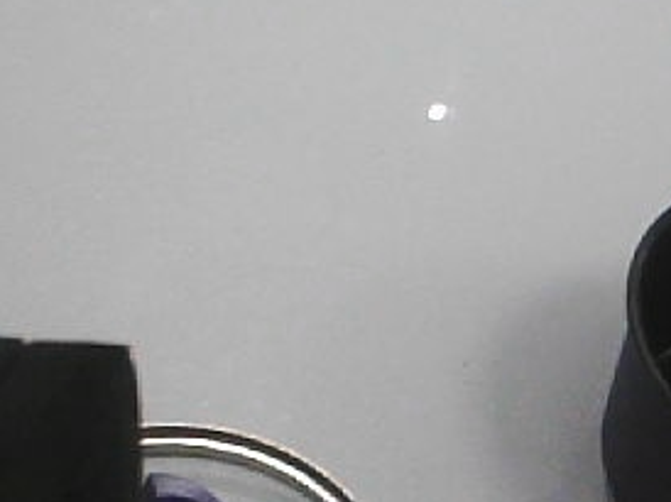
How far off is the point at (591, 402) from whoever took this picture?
~47.2 centimetres

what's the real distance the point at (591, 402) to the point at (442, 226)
~11.5 centimetres

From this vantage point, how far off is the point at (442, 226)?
~54.6 centimetres

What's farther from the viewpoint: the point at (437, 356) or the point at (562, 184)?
The point at (562, 184)

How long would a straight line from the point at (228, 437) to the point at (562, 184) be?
~21.2 centimetres

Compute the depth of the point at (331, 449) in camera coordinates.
~45.7 centimetres

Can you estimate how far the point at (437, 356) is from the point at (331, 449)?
~6.1 centimetres

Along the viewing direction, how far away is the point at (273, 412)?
~46.9 centimetres

